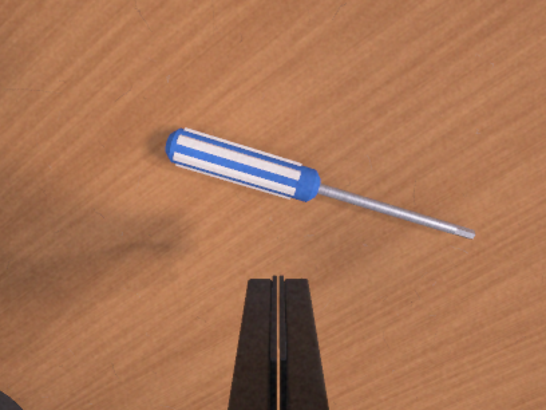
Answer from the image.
Of the two, the spot at (474, 283) and the spot at (497, 181), the one nearest the camera is the spot at (497, 181).
The distance separating the spot at (292, 221) and the screwdriver at (277, 176) is roughly 33 millimeters.
The range from the camera to the screwdriver at (277, 176) is 119 millimeters.
